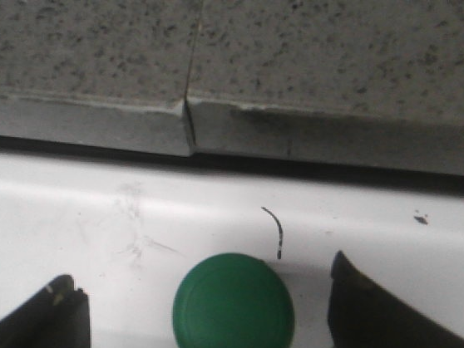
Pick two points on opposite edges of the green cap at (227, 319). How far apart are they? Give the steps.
Real span ≈ 3.9 cm
Endpoints: (172, 319), (294, 319)
Apparent span = 294 - 172 = 122 px
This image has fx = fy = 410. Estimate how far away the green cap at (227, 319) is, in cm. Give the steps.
Depth = focal length · real span / apparent span = 410 · 3.9 / 122 = 13.1 cm
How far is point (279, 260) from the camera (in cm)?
21.1
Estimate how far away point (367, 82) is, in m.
0.133
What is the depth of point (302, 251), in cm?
21.2
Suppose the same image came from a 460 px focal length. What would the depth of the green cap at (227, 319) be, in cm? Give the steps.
Depth = focal length · real span / apparent span = 460 · 3.9 / 122 = 14.7 cm
